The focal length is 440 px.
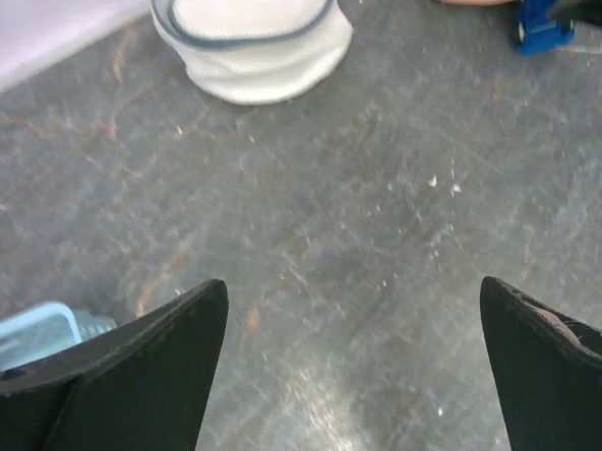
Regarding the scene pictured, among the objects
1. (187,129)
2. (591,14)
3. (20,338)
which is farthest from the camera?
(187,129)

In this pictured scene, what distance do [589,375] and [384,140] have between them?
411 millimetres

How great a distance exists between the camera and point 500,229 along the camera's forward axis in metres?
0.43

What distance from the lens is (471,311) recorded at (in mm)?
415

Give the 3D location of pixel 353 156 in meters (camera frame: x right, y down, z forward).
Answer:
(0.056, -0.073, 0.464)

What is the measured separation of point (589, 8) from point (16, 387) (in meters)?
0.40

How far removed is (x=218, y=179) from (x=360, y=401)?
267 millimetres

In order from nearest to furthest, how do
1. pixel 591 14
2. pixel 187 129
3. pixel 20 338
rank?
pixel 591 14 < pixel 20 338 < pixel 187 129

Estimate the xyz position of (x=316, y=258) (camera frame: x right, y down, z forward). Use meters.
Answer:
(0.017, 0.033, 0.446)

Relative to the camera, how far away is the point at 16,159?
0.51 m

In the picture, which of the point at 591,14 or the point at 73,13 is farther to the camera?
the point at 73,13

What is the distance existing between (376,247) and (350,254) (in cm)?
2.8

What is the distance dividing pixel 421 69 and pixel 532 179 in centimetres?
17.0

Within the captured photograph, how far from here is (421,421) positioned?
0.40 metres

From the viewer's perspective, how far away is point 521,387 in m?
0.10

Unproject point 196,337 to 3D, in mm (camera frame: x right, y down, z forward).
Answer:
(-28, 31, 124)

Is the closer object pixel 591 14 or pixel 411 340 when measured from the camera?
pixel 591 14

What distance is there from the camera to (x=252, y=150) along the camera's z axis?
479 millimetres

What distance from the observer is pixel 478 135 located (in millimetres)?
453

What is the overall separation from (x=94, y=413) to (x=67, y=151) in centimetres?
49.0

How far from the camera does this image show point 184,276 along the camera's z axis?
1.504 feet

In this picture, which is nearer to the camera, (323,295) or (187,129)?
(323,295)

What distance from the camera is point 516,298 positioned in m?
0.11
